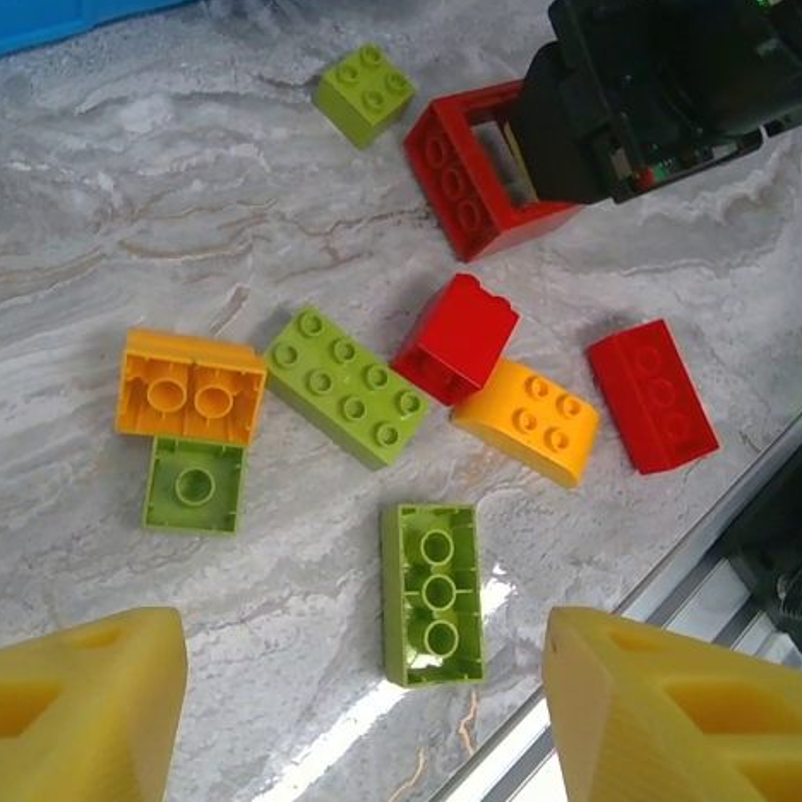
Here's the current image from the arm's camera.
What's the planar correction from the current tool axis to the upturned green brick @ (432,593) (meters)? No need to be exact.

Right by 0.03 m, down by 0.10 m

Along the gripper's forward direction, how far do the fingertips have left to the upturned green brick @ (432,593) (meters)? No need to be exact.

Approx. 0.12 m

